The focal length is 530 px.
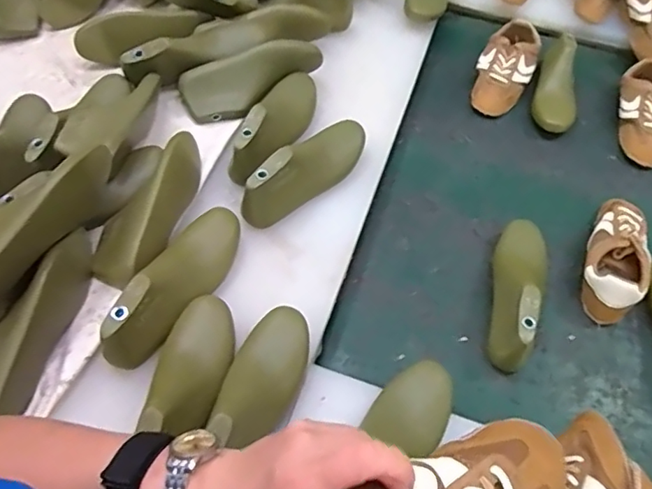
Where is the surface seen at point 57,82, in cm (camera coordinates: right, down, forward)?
(-42.7, -25.9, 84.2)

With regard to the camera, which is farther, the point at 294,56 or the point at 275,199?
the point at 294,56

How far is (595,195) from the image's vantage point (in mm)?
848

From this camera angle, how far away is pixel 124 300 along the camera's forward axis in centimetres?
55.5

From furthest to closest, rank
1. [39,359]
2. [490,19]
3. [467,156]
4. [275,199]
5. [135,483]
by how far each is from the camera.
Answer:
[490,19]
[467,156]
[275,199]
[39,359]
[135,483]

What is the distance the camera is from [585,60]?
3.611ft

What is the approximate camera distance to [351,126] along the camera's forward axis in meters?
0.80

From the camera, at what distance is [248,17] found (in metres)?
0.87

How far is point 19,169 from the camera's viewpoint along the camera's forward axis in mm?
652

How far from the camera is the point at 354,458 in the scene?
0.27 meters

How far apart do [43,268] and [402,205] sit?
0.50 meters

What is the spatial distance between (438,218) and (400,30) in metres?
0.39

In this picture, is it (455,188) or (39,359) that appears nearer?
(39,359)

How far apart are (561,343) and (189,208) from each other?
53.2 centimetres

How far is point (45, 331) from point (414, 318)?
1.479 ft

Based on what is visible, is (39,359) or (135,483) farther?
(39,359)

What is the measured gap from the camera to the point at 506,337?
2.138 ft

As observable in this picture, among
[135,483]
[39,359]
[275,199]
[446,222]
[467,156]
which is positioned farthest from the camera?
[467,156]

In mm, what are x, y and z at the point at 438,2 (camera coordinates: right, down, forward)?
(216, -465, 1017)

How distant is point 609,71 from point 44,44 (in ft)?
3.49

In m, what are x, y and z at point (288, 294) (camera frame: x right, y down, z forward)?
(-0.048, 0.064, 0.678)

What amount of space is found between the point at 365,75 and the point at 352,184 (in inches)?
9.66

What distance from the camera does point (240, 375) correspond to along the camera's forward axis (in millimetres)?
570
